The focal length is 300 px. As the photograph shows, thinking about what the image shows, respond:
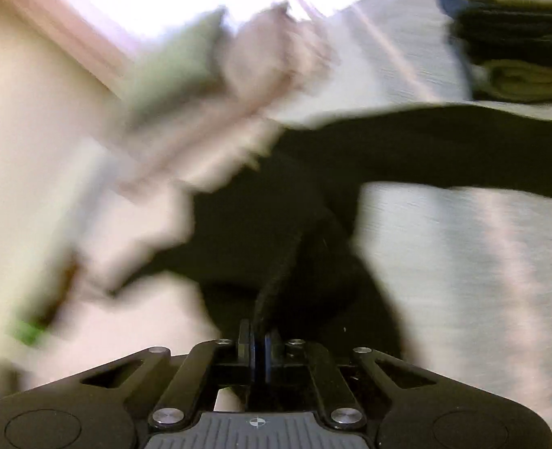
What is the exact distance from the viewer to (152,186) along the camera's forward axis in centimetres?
84.6

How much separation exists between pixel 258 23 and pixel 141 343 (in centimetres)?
77.6

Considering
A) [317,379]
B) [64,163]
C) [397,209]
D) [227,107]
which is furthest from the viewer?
[64,163]

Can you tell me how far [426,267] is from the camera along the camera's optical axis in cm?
21.8

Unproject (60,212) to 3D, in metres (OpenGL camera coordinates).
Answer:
(-1.130, 0.093, -1.286)

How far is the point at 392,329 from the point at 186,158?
70.9 cm

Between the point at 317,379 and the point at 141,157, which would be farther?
the point at 141,157

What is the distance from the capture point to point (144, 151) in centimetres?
81.2

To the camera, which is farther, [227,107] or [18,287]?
[18,287]

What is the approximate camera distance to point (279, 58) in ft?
2.042

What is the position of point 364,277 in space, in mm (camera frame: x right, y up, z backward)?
(71, -41, -227)

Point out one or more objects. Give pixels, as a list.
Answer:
- black garment [282,235]

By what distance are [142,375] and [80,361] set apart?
637 millimetres

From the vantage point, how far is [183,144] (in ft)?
2.474

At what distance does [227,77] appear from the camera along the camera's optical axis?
65.9cm

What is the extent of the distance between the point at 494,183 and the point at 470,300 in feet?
0.365

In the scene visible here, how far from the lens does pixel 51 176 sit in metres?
1.427

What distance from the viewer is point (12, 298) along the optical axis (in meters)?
0.909
